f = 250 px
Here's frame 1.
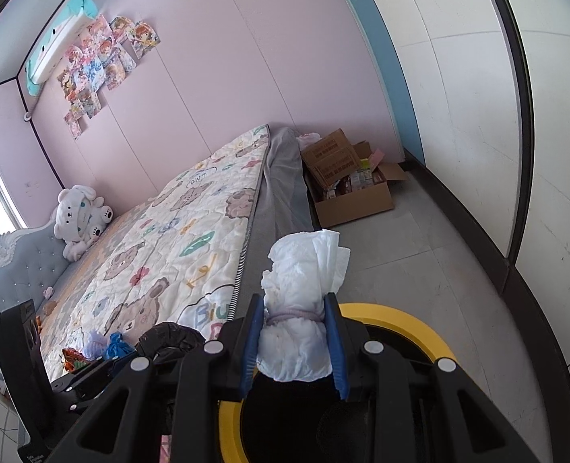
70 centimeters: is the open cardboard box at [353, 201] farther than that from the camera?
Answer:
yes
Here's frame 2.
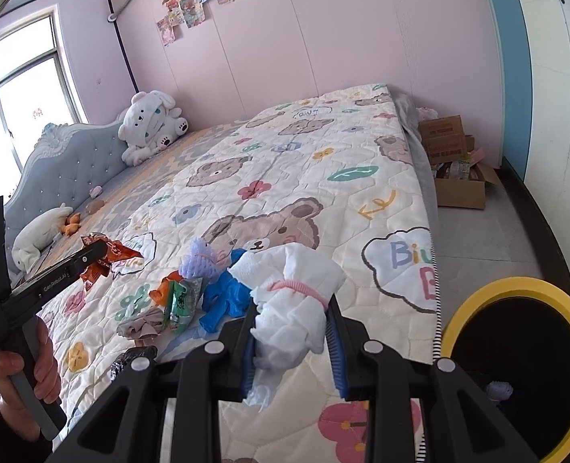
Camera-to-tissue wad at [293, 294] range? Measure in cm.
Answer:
Roughly 9.7 centimeters from the viewpoint.
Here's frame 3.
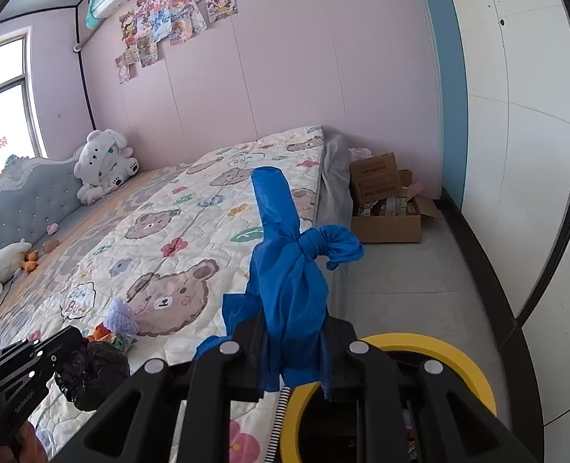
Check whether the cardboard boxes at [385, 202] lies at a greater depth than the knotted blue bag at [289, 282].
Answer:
yes
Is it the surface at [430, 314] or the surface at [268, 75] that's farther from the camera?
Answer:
The surface at [268, 75] is deeper.
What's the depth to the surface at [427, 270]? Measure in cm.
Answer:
Roughly 108.0 centimeters from the viewpoint.
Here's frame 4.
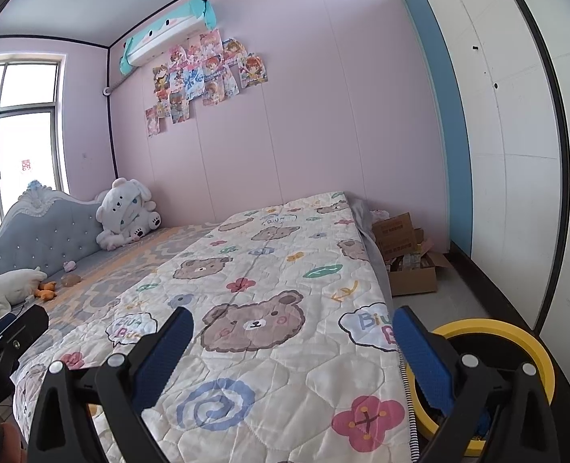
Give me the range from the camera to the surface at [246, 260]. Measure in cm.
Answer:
Estimated at 86.3 centimeters.
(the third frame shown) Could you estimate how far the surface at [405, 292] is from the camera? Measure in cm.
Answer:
Estimated at 100.9 centimeters.
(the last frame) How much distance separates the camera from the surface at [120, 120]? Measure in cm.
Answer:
About 201.2 centimeters from the camera.
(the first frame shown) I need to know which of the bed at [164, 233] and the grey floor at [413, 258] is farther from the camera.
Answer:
The grey floor lies farther out.
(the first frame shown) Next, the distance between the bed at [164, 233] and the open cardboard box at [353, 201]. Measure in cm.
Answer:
My estimate is 97.2 centimeters.
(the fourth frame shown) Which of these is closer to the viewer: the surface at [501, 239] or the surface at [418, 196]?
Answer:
The closer one is the surface at [501, 239].
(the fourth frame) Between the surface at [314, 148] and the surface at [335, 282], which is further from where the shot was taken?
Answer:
My answer is the surface at [314, 148].
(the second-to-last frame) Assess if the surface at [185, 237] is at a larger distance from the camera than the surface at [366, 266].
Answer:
no
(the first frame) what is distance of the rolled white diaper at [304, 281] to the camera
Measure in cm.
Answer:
11.7 centimeters.
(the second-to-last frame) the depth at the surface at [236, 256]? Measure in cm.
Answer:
The camera is 50.5 centimeters from the surface at [236, 256].
